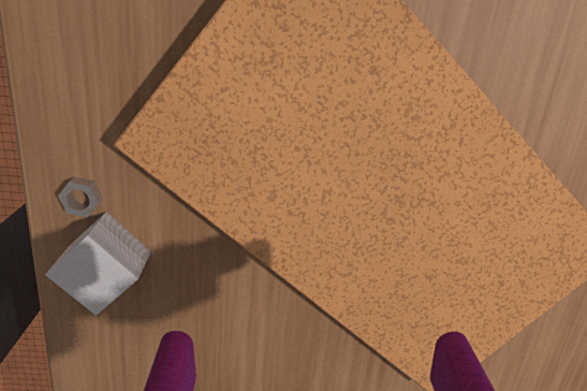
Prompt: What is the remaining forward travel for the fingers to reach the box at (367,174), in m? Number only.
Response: 0.105

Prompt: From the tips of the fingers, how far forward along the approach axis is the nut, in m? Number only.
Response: 0.120

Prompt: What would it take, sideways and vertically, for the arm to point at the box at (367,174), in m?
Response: 0.030 to the right / 0.018 up

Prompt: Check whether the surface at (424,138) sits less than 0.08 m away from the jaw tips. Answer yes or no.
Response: no

